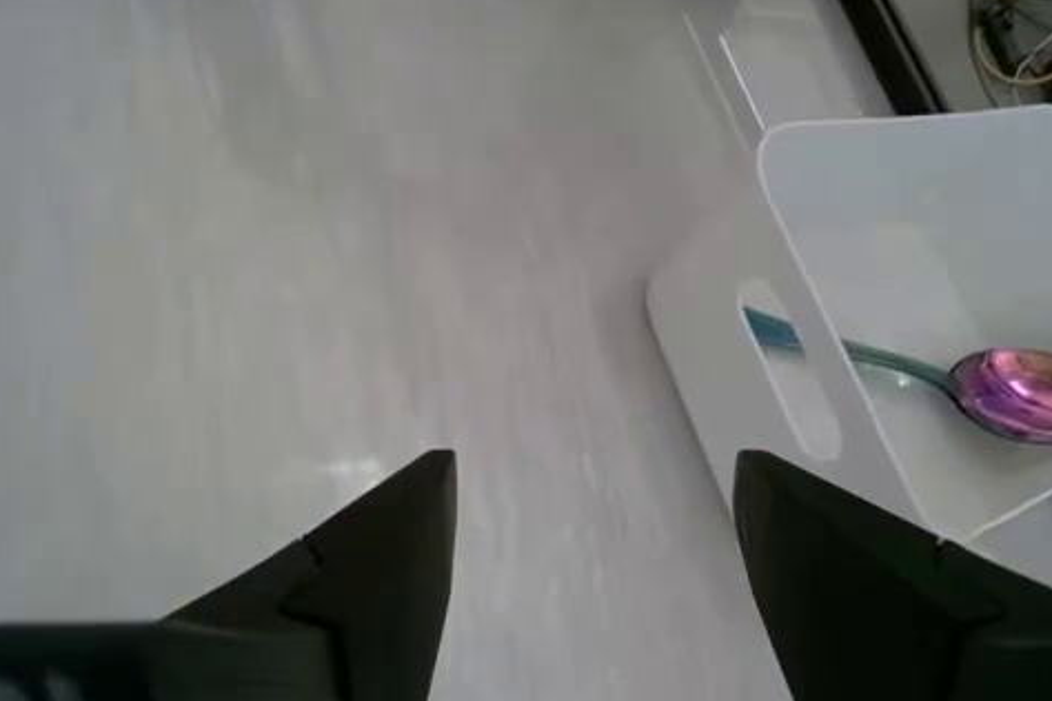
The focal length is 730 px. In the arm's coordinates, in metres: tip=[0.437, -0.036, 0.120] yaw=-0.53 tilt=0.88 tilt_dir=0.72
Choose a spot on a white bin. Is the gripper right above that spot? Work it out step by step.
White bin: pixel (966, 220)
Going straight down, the gripper lands at: (428, 596)
Offset right in the picture ~ 0.225 m
Offset up in the picture ~ 0.168 m
Picture right, in the arm's axes = (cos(yaw), sin(yaw)) = (cos(-0.53), sin(-0.53)) = (0.863, -0.506)
Picture up, in the arm's axes = (-sin(yaw), cos(yaw)) = (0.506, 0.863)
Move = offset right * picture right + offset up * picture up = 0.225 * (0.863, -0.506) + 0.168 * (0.506, 0.863) = (0.279, 0.031) m
Goal = tip + move = (0.437, -0.036) + (0.279, 0.031) = (0.716, -0.005) m
Length of the move = sqrt(0.279**2 + 0.031**2) = 0.281 m
Lined up (within 0.02 m)? 0.281 >= 0.02, so no
